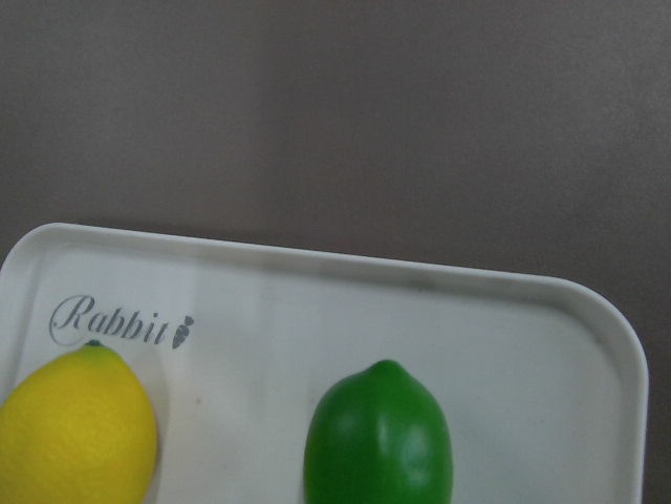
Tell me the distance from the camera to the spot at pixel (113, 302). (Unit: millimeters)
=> 251 mm
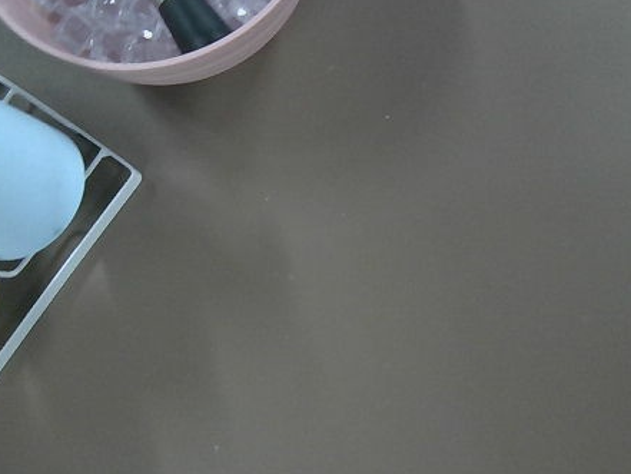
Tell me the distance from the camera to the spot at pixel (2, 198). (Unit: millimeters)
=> 284 mm
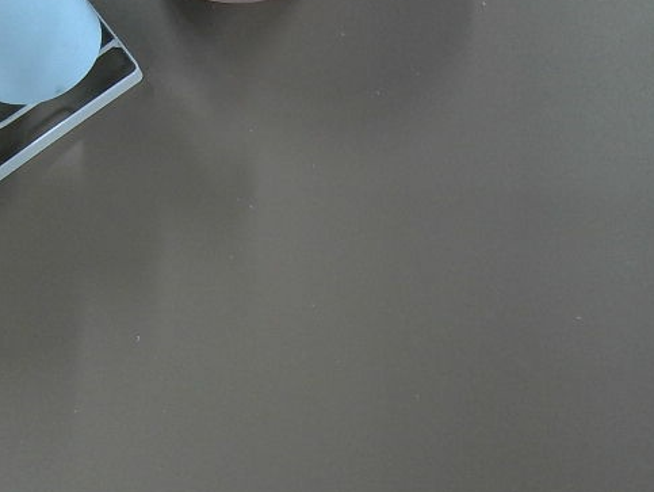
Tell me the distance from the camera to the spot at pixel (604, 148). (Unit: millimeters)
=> 440 mm
